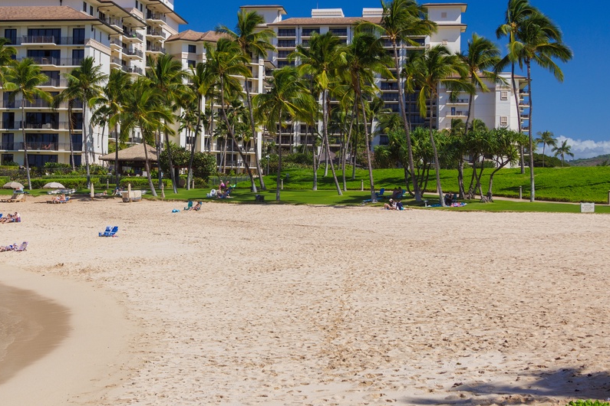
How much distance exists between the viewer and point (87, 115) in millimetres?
70285

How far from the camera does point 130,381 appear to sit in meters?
10.7

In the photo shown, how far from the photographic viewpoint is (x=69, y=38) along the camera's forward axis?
230 ft

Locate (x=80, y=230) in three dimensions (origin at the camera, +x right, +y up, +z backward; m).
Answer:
(-10.45, -1.27, -31.92)

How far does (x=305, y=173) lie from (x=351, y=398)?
6596 centimetres

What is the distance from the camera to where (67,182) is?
5735cm

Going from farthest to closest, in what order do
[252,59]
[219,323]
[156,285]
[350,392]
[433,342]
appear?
[252,59] > [156,285] > [219,323] > [433,342] > [350,392]

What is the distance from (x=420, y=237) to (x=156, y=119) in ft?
92.4

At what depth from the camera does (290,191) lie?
175 ft

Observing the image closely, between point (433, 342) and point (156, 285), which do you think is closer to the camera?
point (433, 342)

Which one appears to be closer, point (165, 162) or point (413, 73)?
point (413, 73)

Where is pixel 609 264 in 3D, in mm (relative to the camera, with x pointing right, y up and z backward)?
(7958, -1599, -20062)

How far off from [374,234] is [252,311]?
1427cm

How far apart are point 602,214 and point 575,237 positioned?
9276 mm

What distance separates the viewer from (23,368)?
11.7 metres

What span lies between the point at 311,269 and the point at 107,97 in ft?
126

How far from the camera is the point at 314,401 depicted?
9.19m

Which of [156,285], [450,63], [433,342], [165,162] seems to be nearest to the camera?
[433,342]

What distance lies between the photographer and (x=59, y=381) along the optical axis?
10927mm

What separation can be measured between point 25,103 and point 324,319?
6293 centimetres

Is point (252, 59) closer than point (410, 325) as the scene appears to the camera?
No

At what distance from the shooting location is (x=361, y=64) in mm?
44289

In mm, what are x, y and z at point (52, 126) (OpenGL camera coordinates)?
(-25781, 7889, -69173)
